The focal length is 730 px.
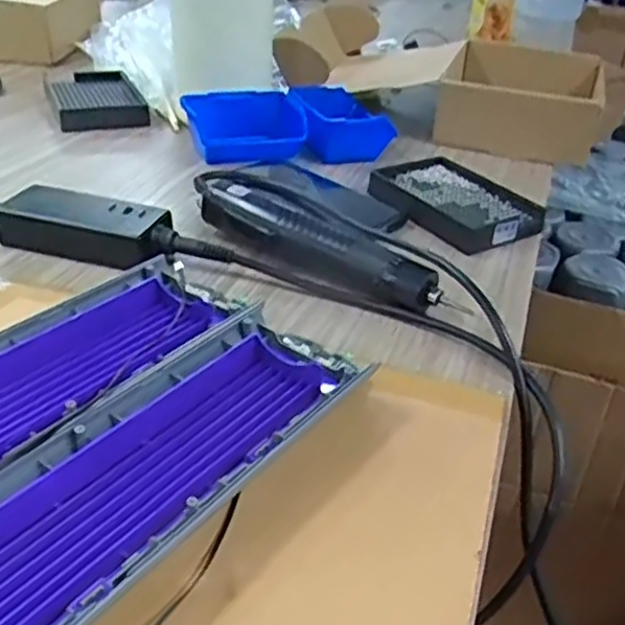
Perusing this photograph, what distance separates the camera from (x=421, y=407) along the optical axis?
0.410 m

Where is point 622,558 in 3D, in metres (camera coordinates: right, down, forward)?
(0.406, 0.323, 0.923)

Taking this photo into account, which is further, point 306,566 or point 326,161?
point 326,161

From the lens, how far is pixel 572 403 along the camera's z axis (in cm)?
87.5

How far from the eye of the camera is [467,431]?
0.394 m

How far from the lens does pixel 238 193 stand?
57.5 centimetres

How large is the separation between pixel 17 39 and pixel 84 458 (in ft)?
2.803

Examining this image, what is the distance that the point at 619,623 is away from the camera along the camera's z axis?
93.6cm

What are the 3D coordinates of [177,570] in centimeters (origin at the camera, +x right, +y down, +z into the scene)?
(-5.7, 10.9, 30.8)

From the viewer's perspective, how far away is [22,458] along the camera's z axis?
1.062 ft

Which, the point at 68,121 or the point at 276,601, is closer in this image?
the point at 276,601

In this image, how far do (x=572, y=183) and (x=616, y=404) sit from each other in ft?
1.366

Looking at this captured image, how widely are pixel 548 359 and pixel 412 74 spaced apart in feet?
1.371

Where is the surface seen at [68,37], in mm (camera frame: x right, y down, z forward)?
(-335, -380, 1036)

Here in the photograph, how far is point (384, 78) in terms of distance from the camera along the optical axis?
1028 millimetres

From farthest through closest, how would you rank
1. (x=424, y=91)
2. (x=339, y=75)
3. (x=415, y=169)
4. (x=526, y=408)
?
(x=339, y=75), (x=424, y=91), (x=415, y=169), (x=526, y=408)

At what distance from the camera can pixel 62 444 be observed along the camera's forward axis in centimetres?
33.4

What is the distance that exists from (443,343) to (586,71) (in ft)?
1.940

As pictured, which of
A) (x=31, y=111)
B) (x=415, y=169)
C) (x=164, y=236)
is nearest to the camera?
(x=164, y=236)

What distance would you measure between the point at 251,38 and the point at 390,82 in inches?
11.47

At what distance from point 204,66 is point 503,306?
459mm

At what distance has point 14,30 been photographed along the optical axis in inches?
39.74
